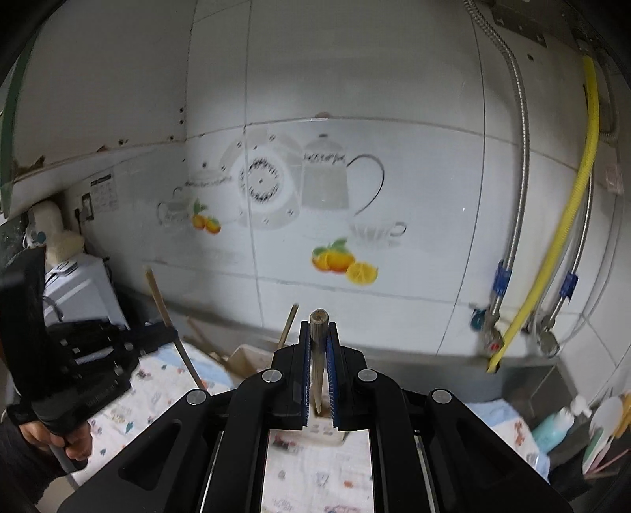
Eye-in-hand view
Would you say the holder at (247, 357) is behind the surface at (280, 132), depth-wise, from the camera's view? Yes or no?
Yes

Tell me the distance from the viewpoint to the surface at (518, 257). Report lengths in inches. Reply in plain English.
10.5 inches from the camera.

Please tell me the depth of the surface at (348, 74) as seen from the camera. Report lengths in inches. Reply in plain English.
About 9.3 inches from the camera.

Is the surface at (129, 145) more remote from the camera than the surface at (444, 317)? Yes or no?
No

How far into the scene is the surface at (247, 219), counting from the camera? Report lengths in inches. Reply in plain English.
Somewhere near 14.5 inches.

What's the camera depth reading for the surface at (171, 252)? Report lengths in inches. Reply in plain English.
Somewhere near 17.8 inches.

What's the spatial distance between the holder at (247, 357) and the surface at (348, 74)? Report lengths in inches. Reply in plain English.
approx 17.7 inches

